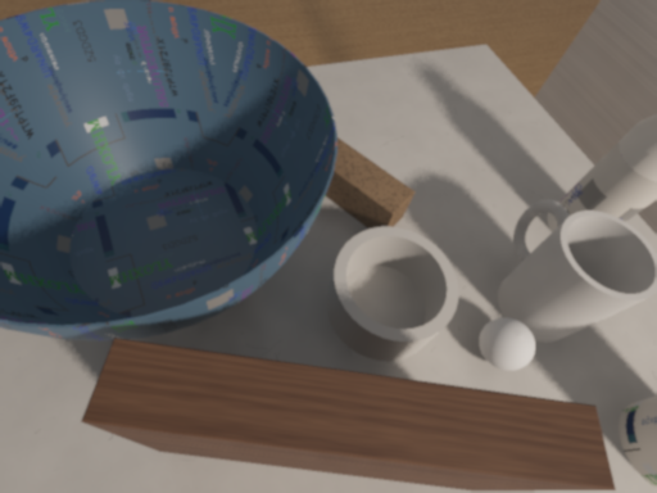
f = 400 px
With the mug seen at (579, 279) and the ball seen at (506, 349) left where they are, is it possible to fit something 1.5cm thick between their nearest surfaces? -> no
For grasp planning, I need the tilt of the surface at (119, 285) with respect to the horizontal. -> 0°
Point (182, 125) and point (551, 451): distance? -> 35.4cm
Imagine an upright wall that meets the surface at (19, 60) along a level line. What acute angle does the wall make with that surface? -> 13°
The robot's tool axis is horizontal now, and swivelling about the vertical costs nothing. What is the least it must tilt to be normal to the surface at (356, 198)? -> 0°
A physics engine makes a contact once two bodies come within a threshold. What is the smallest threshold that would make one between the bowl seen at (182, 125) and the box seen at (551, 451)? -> 0.8cm
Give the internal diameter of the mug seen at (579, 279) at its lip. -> 6.2cm
